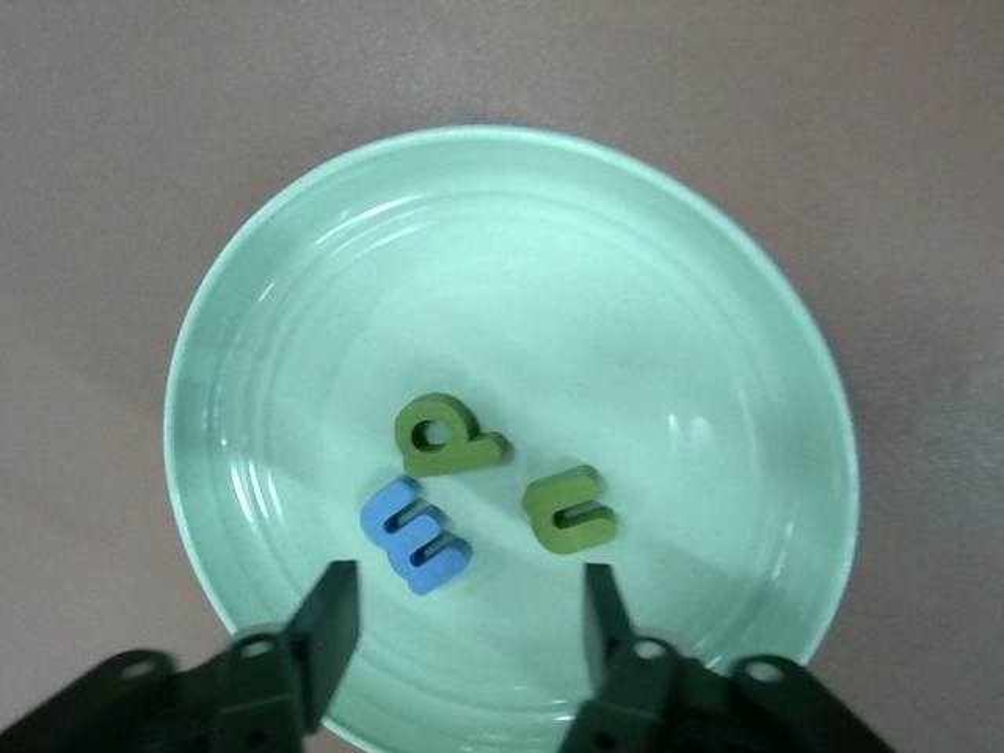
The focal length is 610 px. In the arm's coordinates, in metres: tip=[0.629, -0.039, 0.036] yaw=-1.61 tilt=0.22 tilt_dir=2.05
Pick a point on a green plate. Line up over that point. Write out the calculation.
Green plate: pixel (524, 273)
Spot straight below the gripper: (495, 553)
Gap right in the image ≈ 0.011 m
Gap up in the image ≈ 0.089 m
Image right, in the arm's axes = (cos(yaw), sin(yaw)) = (cos(-1.61), sin(-1.61)) = (-0.039, -0.999)
Image up, in the arm's axes = (-sin(yaw), cos(yaw)) = (0.999, -0.039)
Move = gap right × image right + gap up × image up = 0.011 × (-0.039, -0.999) + 0.089 × (0.999, -0.039) = (0.088, -0.014) m
Target = tip + move = (0.629, -0.039) + (0.088, -0.014) = (0.717, -0.053) m
Length of the move = √(0.088² + (-0.014)²) = 0.089 m
Lined up already (within 0.02 m)? 0.089 ≥ 0.02, so no
